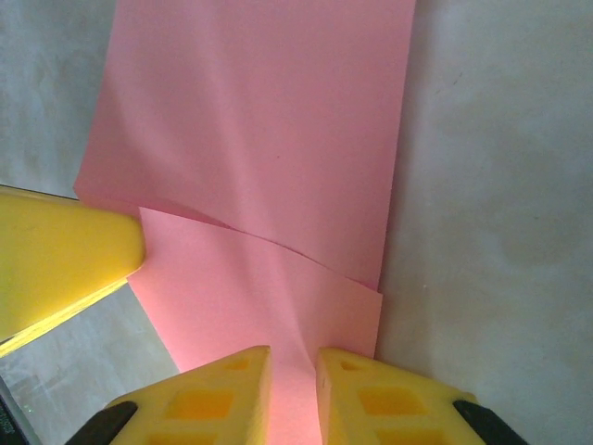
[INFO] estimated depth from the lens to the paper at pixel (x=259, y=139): 10 cm
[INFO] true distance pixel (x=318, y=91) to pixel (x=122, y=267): 7 cm
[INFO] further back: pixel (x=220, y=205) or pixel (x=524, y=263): pixel (x=220, y=205)
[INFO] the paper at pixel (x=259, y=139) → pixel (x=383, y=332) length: 6 cm
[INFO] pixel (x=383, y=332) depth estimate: 8 cm
